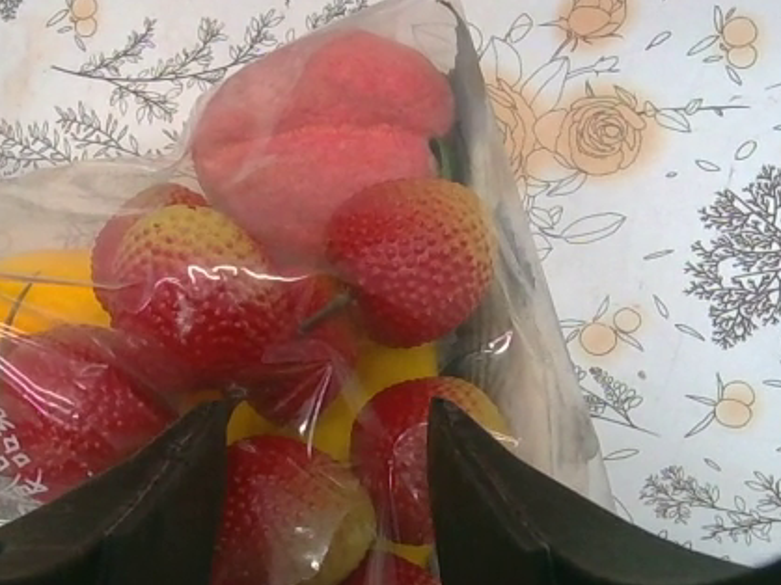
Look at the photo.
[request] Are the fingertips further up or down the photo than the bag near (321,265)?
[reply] Down.
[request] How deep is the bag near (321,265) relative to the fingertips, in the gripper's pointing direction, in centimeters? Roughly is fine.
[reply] 3 centimeters forward.
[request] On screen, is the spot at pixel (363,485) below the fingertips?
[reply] Yes.
